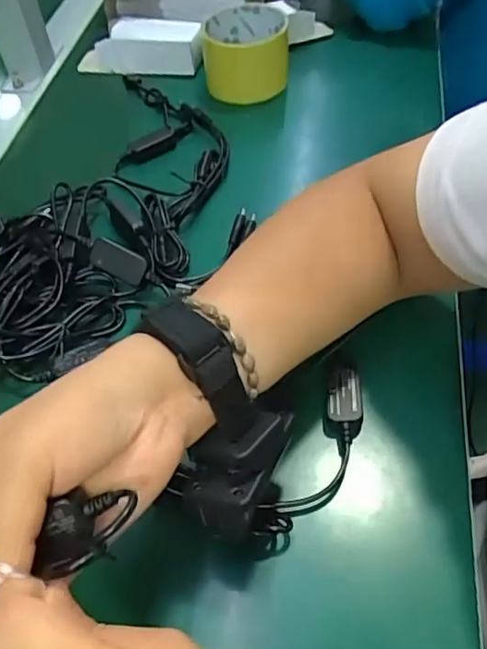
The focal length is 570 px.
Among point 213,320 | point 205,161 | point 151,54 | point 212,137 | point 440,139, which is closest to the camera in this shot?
point 213,320

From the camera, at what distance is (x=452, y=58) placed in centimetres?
68.8

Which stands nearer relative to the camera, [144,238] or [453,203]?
[453,203]

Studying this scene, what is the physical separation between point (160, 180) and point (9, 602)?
1.243ft

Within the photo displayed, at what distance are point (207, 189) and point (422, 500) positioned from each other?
0.959 feet

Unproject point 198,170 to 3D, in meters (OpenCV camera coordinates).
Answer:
(-0.039, -0.127, 0.488)

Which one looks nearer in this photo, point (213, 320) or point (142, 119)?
point (213, 320)

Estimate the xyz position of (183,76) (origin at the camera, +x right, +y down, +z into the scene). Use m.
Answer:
(-0.063, -0.254, 0.613)

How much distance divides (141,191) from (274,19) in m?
0.24

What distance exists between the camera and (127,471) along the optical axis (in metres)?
0.22

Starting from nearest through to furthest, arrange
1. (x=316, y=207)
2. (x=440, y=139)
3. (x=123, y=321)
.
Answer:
(x=440, y=139), (x=316, y=207), (x=123, y=321)

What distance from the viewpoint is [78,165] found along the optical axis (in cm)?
71.7

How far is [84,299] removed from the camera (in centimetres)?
41.1

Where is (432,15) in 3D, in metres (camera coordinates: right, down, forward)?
(0.200, -0.325, 0.641)

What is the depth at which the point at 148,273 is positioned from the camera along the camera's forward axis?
409 millimetres

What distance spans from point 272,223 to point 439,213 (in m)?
0.09

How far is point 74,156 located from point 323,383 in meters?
0.50

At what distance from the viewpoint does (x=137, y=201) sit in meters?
0.47

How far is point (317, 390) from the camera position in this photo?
14.05 inches

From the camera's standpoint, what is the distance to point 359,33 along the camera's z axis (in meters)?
0.67

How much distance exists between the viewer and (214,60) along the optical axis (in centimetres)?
53.7

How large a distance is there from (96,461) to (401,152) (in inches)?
9.36

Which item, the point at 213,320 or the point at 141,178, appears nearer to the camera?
the point at 213,320
